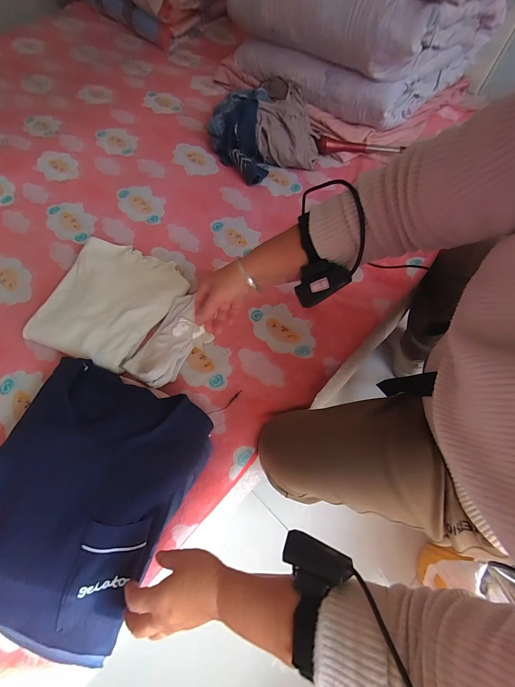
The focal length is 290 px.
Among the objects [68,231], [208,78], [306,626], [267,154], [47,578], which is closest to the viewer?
[306,626]

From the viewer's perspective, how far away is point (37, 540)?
0.384 metres

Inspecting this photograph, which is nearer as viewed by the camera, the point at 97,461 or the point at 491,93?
the point at 97,461

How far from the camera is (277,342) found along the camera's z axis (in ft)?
1.970

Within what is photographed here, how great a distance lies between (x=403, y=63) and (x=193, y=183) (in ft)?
1.944

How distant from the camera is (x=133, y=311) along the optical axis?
2.010 ft

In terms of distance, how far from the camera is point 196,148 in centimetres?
84.0

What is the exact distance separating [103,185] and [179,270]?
38.8 centimetres

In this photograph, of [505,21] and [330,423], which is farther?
[505,21]

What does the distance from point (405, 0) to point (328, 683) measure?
115.1 centimetres

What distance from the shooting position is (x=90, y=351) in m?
0.563

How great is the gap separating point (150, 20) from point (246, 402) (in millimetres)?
1441

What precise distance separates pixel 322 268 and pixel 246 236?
0.428 meters

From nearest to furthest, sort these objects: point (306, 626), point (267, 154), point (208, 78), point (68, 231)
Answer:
point (306, 626), point (68, 231), point (267, 154), point (208, 78)

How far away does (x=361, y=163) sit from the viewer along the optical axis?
834mm

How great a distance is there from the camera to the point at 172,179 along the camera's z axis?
0.794m

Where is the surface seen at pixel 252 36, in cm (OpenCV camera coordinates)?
(-1.6, -97.8, 91.3)

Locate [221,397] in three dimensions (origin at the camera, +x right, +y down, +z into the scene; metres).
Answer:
(-0.068, 0.104, 0.546)

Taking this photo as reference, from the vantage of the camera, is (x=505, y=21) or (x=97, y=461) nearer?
(x=97, y=461)

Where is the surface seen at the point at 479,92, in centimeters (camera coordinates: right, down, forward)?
(79.8, -90.2, 102.7)

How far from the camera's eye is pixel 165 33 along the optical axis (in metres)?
1.068

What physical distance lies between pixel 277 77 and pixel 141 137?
45.3 cm

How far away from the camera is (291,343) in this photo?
0.598 metres
